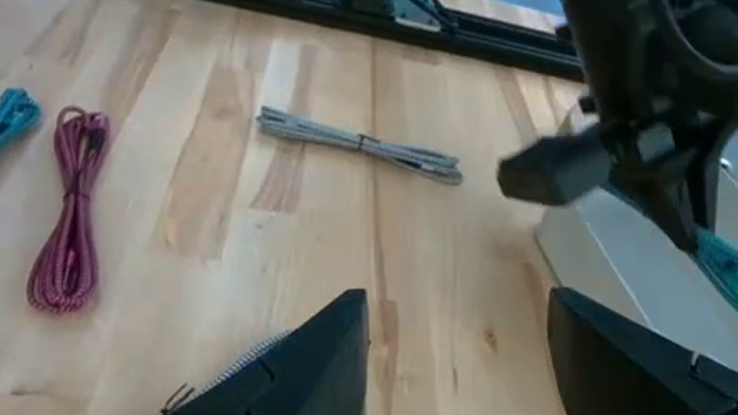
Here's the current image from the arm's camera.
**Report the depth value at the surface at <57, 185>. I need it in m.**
Roughly 0.355 m from the viewpoint.

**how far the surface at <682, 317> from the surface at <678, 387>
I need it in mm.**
Close to 371 mm.

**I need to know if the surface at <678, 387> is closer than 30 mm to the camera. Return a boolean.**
false

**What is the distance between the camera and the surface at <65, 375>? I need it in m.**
It's about 0.270 m away.

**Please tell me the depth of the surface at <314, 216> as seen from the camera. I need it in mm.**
Roughly 382 mm.

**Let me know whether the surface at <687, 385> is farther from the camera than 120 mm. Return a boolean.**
false

